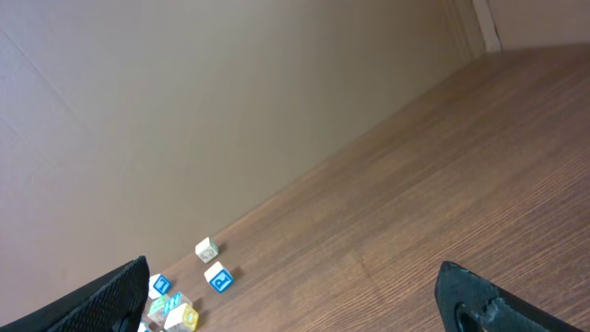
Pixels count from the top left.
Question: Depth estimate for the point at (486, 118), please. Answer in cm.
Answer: 44.3 centimetres

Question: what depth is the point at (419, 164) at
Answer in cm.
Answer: 44.2 centimetres

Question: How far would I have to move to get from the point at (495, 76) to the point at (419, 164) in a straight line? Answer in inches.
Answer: 10.1 inches

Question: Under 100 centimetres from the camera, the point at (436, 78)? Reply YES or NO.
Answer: YES

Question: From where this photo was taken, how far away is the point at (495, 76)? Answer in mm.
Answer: 536 millimetres

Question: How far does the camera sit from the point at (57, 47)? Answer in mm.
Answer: 501 millimetres

